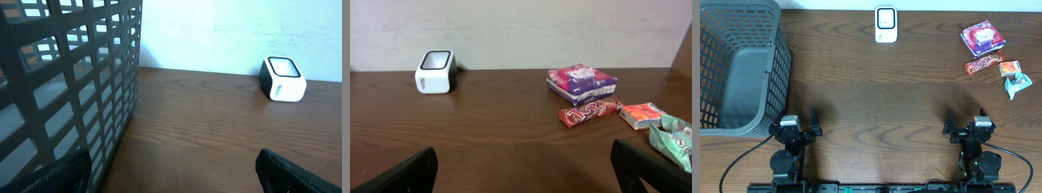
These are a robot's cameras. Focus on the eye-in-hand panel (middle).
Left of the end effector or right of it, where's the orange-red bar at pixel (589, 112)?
right
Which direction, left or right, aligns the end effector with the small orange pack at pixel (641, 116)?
right
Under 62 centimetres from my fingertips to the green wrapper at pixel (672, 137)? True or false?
True.
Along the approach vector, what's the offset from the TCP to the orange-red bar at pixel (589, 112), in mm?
250
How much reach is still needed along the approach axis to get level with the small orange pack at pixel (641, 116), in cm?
22
